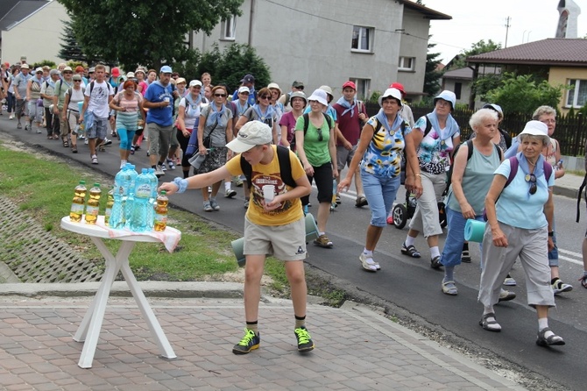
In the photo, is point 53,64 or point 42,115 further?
point 53,64

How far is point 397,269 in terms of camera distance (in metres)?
9.34

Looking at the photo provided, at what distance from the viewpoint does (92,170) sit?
1625 centimetres

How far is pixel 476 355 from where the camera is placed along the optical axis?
21.8 feet

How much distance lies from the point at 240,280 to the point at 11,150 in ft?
40.5

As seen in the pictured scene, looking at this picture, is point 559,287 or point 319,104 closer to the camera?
point 559,287

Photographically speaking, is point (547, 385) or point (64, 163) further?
point (64, 163)

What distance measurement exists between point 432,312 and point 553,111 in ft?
8.38

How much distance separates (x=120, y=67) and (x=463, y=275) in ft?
119

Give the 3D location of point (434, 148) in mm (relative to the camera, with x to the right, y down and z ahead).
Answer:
(1592, -527, 9141)

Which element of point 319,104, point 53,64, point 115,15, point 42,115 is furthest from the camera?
point 53,64

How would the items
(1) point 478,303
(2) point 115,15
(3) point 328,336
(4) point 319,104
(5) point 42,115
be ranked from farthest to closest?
(2) point 115,15 > (5) point 42,115 > (4) point 319,104 > (1) point 478,303 > (3) point 328,336

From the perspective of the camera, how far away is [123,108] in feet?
51.5

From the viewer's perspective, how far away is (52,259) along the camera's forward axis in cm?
1034

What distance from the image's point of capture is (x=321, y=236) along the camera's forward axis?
403 inches

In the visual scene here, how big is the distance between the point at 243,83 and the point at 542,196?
963 cm

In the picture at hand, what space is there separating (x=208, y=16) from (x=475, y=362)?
35.2 m

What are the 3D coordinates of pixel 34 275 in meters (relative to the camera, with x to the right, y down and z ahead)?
(-3.27, 1.01, 10.26)

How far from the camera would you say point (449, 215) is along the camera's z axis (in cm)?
834

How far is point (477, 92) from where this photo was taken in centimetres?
4316

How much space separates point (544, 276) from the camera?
22.3 feet

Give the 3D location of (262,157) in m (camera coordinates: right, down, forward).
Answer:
(-0.23, -0.28, 5.95)

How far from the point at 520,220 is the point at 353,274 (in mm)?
2546
